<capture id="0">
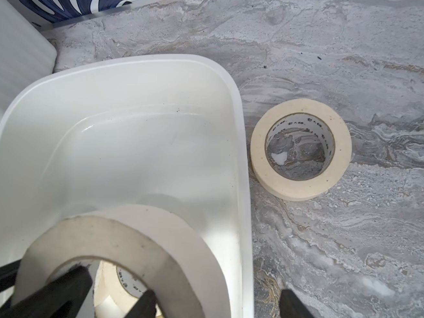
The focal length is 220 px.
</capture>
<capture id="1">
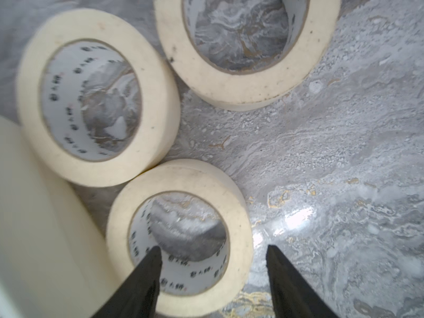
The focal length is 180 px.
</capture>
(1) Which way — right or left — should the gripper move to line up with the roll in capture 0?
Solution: right
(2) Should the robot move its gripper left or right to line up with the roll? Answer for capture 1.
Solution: left
